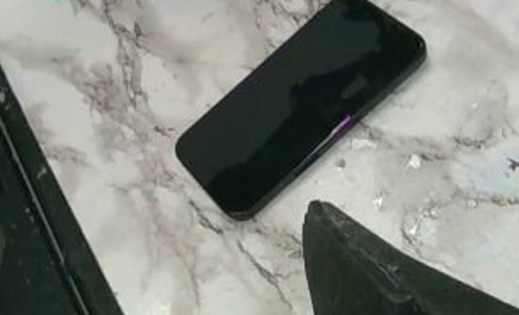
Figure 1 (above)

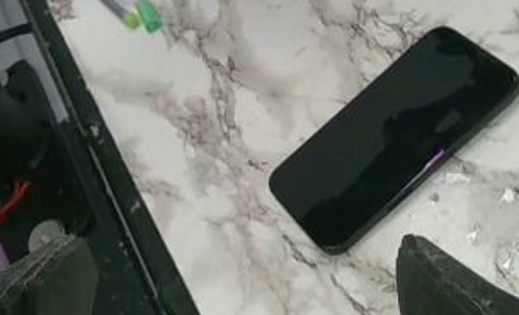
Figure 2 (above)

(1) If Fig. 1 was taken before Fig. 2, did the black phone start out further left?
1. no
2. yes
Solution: 2
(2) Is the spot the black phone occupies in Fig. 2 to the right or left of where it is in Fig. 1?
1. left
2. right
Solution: 2
